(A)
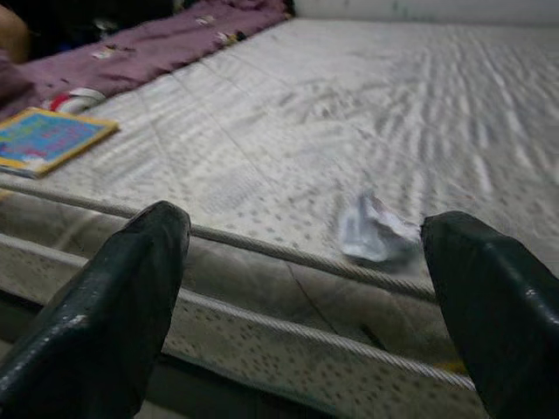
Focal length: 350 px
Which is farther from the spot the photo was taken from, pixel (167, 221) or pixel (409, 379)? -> pixel (409, 379)
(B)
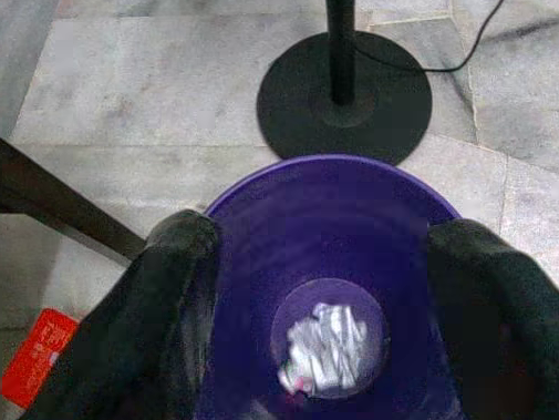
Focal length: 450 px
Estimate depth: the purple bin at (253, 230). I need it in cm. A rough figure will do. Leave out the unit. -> 45
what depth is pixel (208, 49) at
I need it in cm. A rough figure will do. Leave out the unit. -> 83
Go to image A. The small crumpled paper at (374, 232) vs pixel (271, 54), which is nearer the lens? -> small crumpled paper at (374, 232)
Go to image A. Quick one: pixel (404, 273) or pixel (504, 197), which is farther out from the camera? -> pixel (504, 197)
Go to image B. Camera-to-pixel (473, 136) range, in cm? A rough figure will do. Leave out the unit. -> 71
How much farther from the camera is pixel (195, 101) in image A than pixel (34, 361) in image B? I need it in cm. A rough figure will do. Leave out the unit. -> 13
